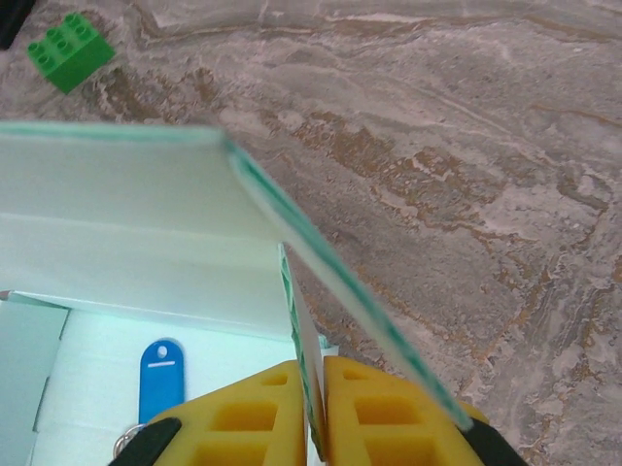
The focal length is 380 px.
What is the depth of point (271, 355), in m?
0.189
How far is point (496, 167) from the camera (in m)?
0.207
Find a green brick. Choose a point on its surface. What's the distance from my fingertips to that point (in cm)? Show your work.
Where the fingertips would meet: at (316, 377), depth ≈ 9.3 cm
Green brick: at (70, 50), depth ≈ 25.9 cm
Forward = object depth - fingertip depth = 25.9 - 9.3 = 16.6 cm
Right of the fingertips ≈ -16.8 cm
Down from the fingertips ≈ -16.2 cm
Total distance = sqrt(forward^2 + right^2 + down^2) = sqrt(16.6^2 + (-16.8)^2 + (-16.2)^2) = 28.6 cm
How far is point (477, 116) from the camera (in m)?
0.218
